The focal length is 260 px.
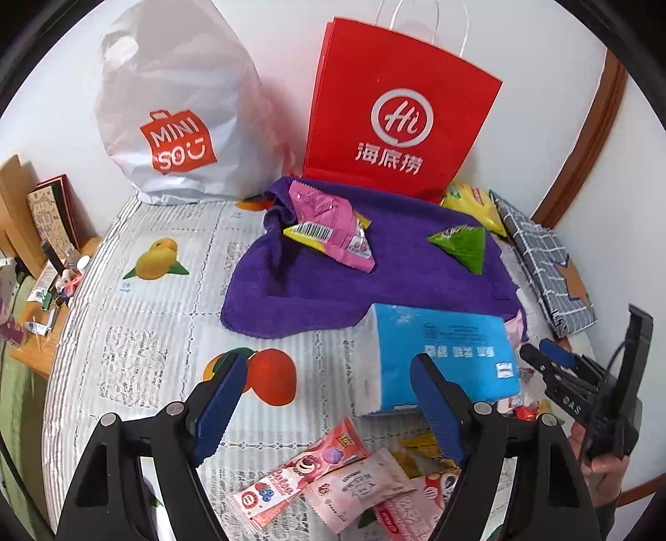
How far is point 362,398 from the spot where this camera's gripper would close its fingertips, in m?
0.089

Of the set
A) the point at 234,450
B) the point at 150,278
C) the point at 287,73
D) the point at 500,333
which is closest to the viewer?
the point at 234,450

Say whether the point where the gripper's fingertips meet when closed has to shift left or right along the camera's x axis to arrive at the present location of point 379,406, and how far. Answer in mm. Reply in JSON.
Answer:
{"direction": "right", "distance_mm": 35}

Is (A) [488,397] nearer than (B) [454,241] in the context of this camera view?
Yes

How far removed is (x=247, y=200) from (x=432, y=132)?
275mm

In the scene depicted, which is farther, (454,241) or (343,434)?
(454,241)

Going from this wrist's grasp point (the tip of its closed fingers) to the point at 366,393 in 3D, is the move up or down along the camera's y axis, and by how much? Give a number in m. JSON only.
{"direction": "down", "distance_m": 0.047}

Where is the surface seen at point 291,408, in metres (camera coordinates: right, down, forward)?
(-0.031, 0.099, 0.195)

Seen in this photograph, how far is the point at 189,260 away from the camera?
10.24 inches

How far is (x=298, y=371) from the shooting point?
0.706 ft

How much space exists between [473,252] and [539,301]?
193 millimetres

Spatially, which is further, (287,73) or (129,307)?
(287,73)

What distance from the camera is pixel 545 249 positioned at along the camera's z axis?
0.441 meters

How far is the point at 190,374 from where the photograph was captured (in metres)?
0.191

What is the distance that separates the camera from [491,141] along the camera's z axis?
1.289ft

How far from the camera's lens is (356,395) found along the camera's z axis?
210 mm

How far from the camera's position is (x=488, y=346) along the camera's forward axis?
0.641 ft

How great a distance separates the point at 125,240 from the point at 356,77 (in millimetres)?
355

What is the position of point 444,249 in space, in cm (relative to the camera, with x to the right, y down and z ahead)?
(16.8, -5.8, 34.1)

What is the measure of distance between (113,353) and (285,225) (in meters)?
0.237

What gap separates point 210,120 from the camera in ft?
0.706

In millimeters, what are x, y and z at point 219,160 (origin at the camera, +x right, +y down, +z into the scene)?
(-131, -155, 261)

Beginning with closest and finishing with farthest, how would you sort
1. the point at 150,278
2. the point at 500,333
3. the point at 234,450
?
the point at 234,450
the point at 500,333
the point at 150,278

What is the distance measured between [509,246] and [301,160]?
17.34 inches

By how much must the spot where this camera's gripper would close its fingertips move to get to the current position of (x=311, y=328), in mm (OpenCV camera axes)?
(-15, 2, 103)

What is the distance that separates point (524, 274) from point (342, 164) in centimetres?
39.0

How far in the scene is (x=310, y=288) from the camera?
0.265 m
